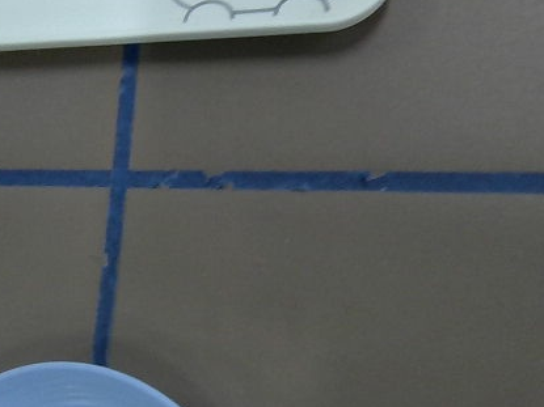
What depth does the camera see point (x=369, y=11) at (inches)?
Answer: 11.8in
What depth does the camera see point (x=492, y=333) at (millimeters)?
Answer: 269mm
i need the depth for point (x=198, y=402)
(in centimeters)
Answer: 28.9cm
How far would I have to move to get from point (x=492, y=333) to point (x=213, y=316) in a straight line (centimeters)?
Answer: 12.8cm
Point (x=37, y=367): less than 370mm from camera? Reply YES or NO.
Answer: YES
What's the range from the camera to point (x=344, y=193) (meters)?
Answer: 0.295m
